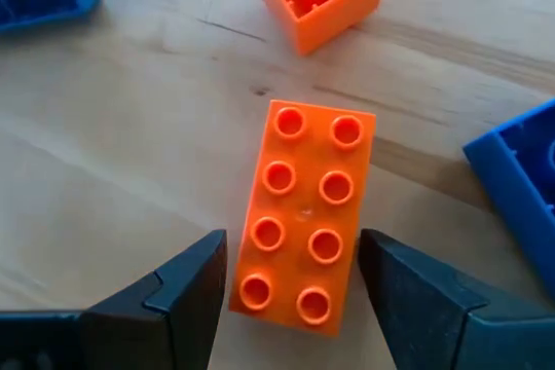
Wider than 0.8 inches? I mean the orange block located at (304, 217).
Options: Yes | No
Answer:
Yes
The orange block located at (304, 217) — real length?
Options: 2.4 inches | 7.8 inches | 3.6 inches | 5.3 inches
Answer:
2.4 inches
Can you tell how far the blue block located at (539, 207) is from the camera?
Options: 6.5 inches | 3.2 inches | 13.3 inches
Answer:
3.2 inches
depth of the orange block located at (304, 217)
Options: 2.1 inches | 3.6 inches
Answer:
3.6 inches
